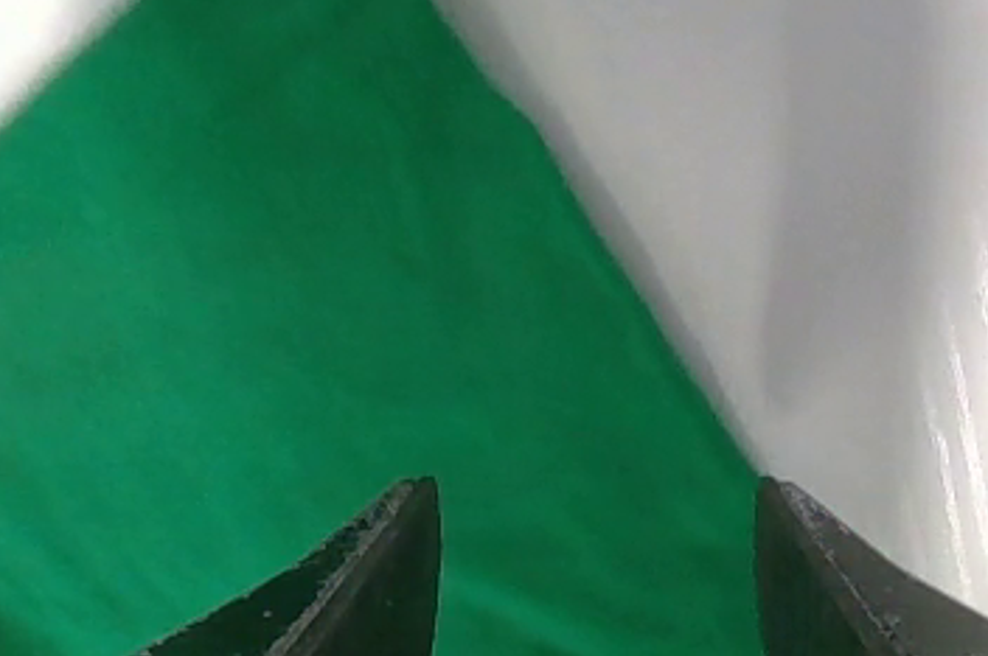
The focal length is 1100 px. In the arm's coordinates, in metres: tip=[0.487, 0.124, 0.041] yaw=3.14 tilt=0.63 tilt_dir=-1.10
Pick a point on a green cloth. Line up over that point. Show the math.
Green cloth: at (268, 270)
Spot straight below the gripper: (620, 438)
Error right in the picture ≈ -0.060 m
Error up in the picture ≈ 0.021 m
Picture right, in the arm's axes = (cos(yaw), sin(yaw)) = (cos(3.14), sin(3.14)) = (-1.000, 0.002)
Picture up, in the arm's axes = (-sin(yaw), cos(yaw)) = (-0.002, -1.000)
Move = error right × picture right + error up × picture up = -0.060 × (-1.000, 0.002) + 0.021 × (-0.002, -1.000) = (0.060, -0.021) m
Goal = tip + move = (0.487, 0.124) + (0.060, -0.021) = (0.547, 0.103) m
Distance to move = √(0.060² + (-0.021)²) = 0.064 m
Lined up before moving (within 0.02 m)? 0.064 ≥ 0.02, so no
